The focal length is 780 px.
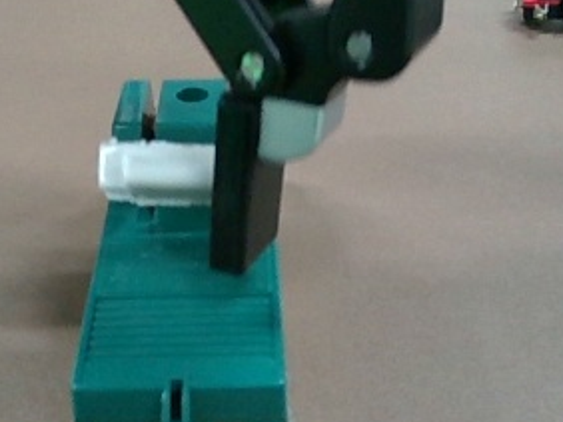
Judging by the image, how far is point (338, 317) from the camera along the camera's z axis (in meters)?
0.208

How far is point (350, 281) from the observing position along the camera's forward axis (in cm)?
22.1

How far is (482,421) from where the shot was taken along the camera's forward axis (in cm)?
18.0

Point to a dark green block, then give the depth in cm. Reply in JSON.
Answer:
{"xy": [180, 321], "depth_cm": 16.1}

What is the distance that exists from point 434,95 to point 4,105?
6.78 inches

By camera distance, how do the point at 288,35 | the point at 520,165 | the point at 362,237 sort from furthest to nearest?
the point at 520,165
the point at 362,237
the point at 288,35

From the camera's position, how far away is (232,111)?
5.91 inches

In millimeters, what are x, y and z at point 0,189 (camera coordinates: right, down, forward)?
(-95, -7, 257)

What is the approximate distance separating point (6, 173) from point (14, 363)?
0.311 ft

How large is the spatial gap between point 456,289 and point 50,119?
6.66 inches

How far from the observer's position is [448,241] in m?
0.238

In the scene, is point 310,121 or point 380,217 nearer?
point 310,121

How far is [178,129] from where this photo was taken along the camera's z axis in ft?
0.643

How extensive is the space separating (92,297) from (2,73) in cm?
19.9

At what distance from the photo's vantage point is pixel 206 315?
163mm

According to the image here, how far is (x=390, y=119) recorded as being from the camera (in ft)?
0.993

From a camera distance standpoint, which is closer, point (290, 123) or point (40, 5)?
point (290, 123)

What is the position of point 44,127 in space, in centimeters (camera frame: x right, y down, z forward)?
(-9.0, -3.2, 29.2)
